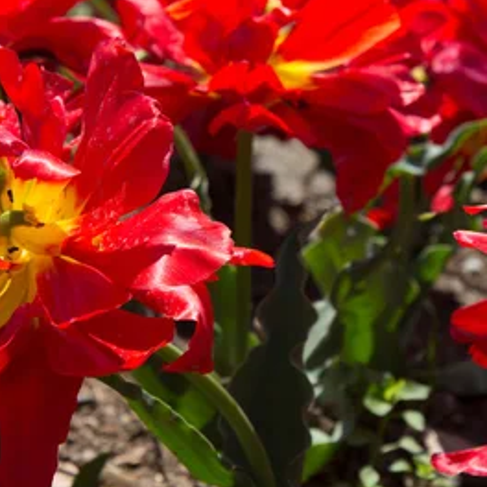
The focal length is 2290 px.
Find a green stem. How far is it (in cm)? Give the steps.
Pixel: (237, 275)
Edge pixels: (229, 377), (246, 133)
Span in the image = sqrt((246 - 229)**2 + (377 - 133)**2) = 245 px
Physical span ~ 8.0 cm
Distance from the camera = focal length * physical span / span in the image = 2290 * 8.0 / 245 = 74.8 cm
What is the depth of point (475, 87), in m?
0.72
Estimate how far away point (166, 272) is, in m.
0.58
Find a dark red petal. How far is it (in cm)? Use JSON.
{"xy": [30, 428], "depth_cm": 59.4}
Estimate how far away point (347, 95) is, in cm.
66.3
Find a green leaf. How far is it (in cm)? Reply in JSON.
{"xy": [283, 380], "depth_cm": 69.8}
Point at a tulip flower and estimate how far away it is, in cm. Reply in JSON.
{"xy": [28, 261], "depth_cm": 60.0}
